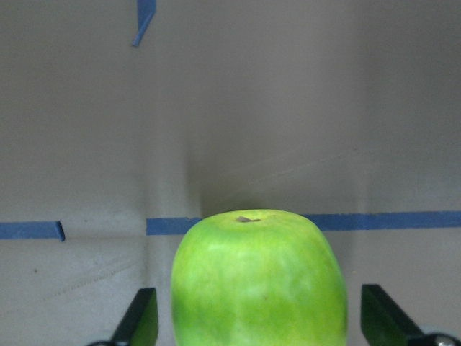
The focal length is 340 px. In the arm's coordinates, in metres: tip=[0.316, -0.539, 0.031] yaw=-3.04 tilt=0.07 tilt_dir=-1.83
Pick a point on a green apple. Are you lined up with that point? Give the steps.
Green apple: at (258, 280)
Going straight down, the gripper lands at: (256, 293)
Error right in the picture ≈ -0.001 m
Error up in the picture ≈ 0.015 m
Picture right, in the arm's axes = (cos(yaw), sin(yaw)) = (cos(-3.04), sin(-3.04)) = (-0.995, -0.101)
Picture up, in the arm's axes = (-sin(yaw), cos(yaw)) = (0.101, -0.995)
Move = error right × picture right + error up × picture up = -0.001 × (-0.995, -0.101) + 0.015 × (0.101, -0.995) = (0.003, -0.015) m
Goal = tip + move = (0.316, -0.539) + (0.003, -0.015) = (0.319, -0.554) m
Length of the move = √(0.003² + (-0.015)²) = 0.015 m
Lined up (within 0.02 m)? 0.015 < 0.02, so yes
